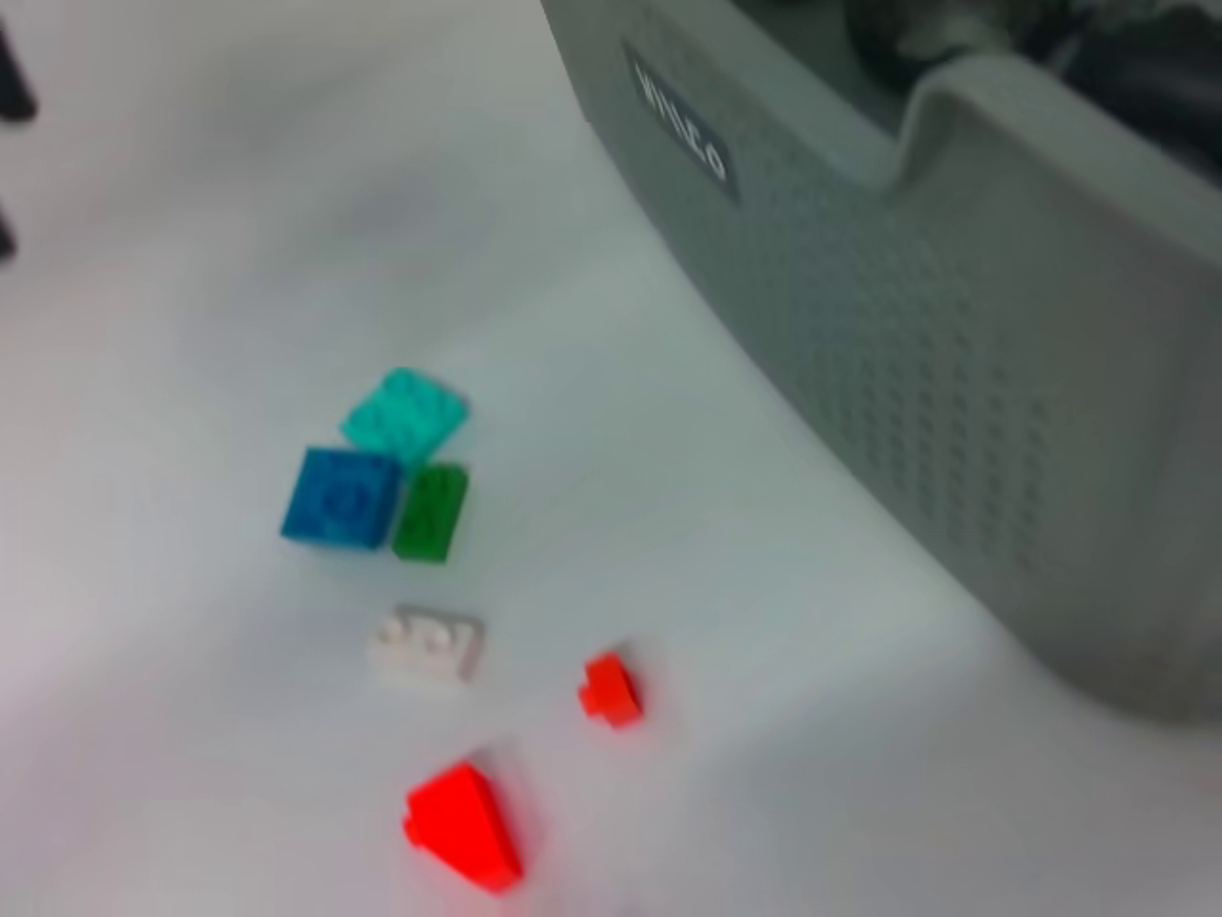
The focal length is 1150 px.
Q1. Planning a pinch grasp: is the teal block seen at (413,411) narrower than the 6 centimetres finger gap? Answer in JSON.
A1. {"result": true}

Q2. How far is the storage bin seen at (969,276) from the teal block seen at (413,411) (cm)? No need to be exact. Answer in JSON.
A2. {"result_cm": 23}

